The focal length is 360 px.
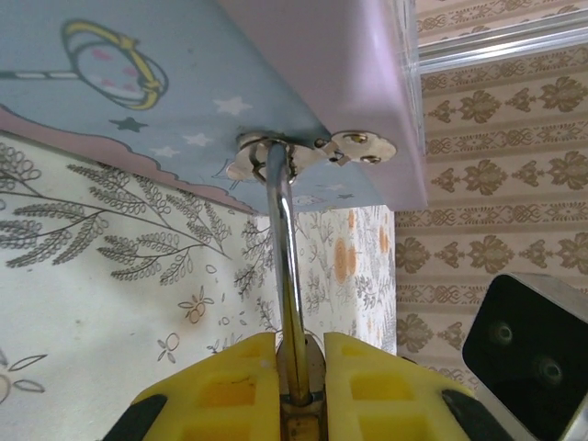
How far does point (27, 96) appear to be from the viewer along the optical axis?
6.3 centimetres

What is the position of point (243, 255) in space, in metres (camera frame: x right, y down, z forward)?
(-0.024, 0.016, 0.160)

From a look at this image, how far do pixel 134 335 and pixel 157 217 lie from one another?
0.036 metres

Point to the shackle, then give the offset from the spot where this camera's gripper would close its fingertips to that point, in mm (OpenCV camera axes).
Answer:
(287,266), offset (-4, -25, -19)

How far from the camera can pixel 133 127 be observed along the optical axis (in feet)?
0.246

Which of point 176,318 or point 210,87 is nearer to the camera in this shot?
point 210,87

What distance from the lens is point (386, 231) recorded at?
0.553m

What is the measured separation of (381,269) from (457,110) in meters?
0.398

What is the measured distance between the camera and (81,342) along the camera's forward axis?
8.8cm

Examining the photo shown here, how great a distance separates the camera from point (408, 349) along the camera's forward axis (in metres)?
0.641

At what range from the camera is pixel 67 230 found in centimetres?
8.6

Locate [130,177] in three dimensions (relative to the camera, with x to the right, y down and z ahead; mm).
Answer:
(-49, -13, 104)

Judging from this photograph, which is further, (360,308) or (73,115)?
(360,308)

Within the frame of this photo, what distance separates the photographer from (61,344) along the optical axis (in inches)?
3.27

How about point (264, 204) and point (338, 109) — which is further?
point (264, 204)

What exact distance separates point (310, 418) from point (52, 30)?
0.258ft

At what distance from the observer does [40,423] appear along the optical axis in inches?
3.08

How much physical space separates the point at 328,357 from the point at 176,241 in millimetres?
69
